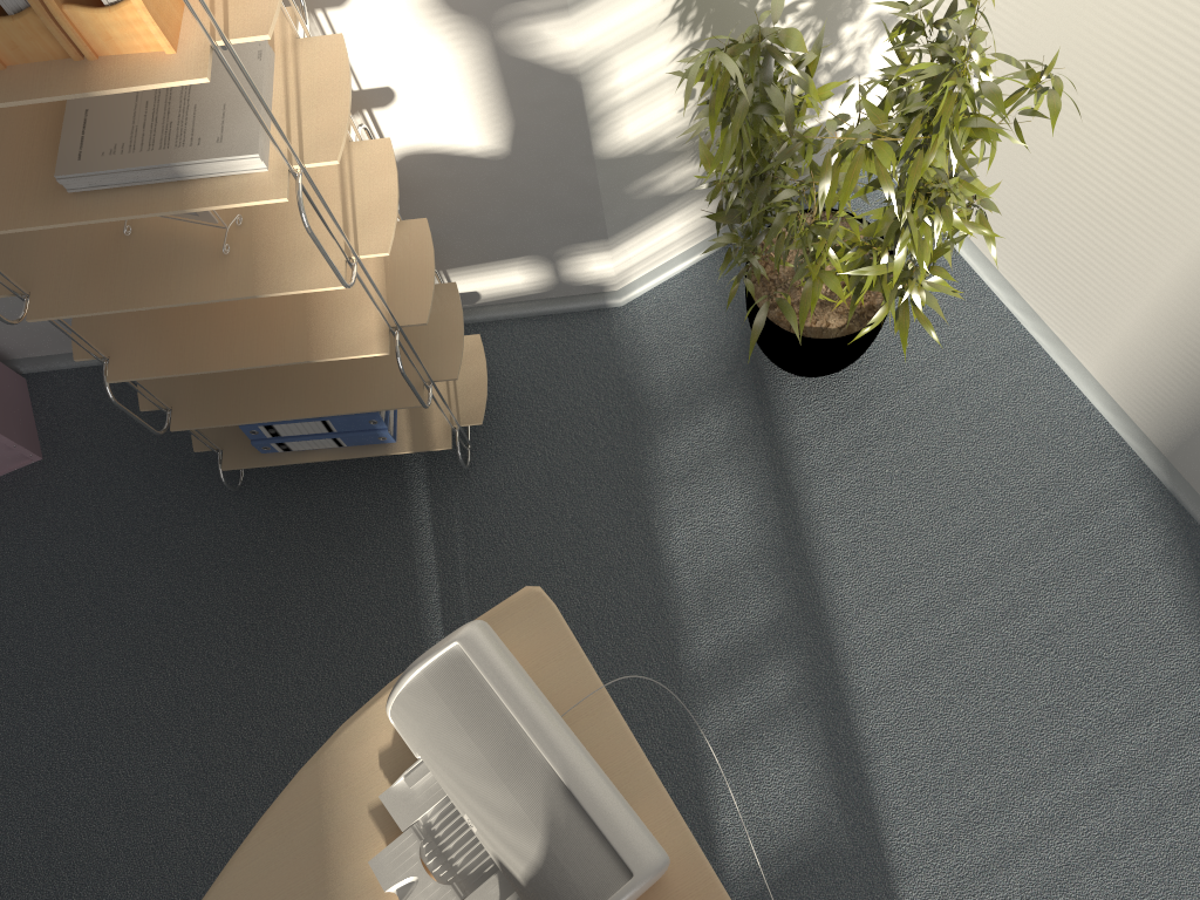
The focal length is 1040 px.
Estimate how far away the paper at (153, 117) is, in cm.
152.5
